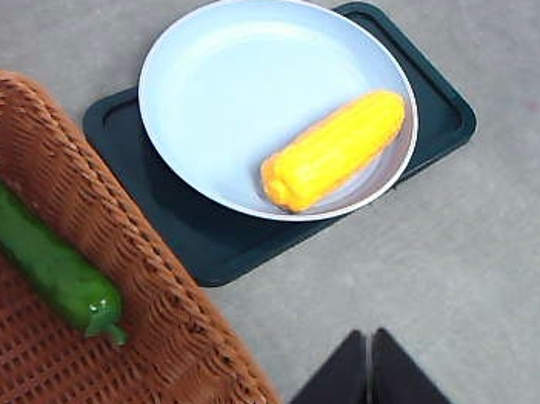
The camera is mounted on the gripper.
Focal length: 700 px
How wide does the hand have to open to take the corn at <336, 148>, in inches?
1.8in
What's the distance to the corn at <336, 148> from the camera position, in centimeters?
50.4cm
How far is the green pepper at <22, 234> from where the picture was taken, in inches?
16.0in
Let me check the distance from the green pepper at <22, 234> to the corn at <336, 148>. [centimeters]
20.9cm
